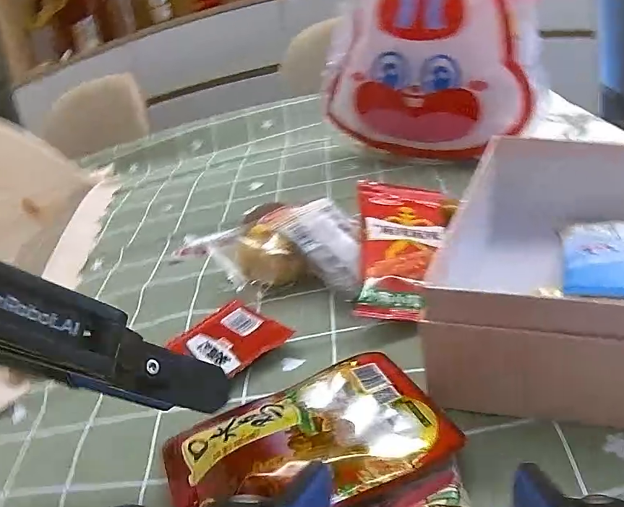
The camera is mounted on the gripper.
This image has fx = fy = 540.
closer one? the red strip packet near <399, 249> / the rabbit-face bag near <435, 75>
It looks like the red strip packet is nearer.
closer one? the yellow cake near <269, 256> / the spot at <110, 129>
It looks like the yellow cake near <269, 256> is nearer.
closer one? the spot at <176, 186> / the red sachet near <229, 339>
It looks like the red sachet near <229, 339> is nearer.
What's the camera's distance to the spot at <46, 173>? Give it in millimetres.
Roughly 626 mm.
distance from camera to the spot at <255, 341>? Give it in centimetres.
About 31.4 cm.
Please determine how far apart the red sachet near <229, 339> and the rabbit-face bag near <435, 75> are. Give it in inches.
11.7 in
